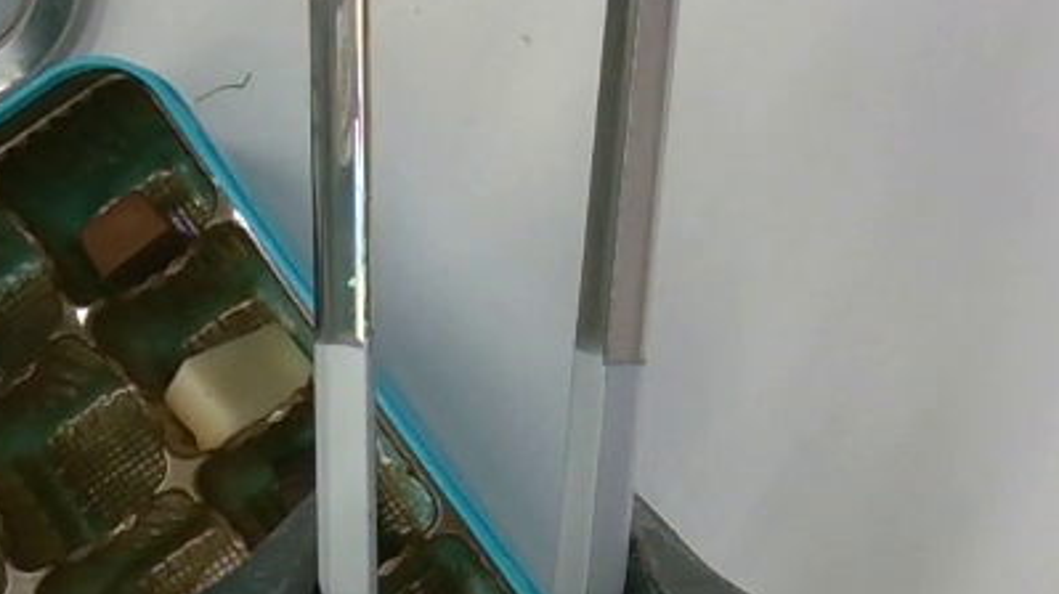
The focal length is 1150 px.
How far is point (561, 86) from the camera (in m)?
0.32
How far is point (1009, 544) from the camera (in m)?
0.29
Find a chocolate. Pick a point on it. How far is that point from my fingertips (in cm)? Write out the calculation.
Where the fingertips would meet: at (472, 499), depth: about 15.0 cm
Chocolate: at (136, 239), depth: about 27.2 cm
Ahead = object depth - fingertip depth = 27.2 - 15.0 = 12.2 cm
Right of the fingertips: about -8.1 cm
Down from the fingertips: about -4.8 cm
Distance = sqrt(ahead^2 + right^2 + down^2) = sqrt(12.2^2 + (-8.1)^2 + (-4.8)^2) = 15.4 cm
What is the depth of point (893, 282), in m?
0.30
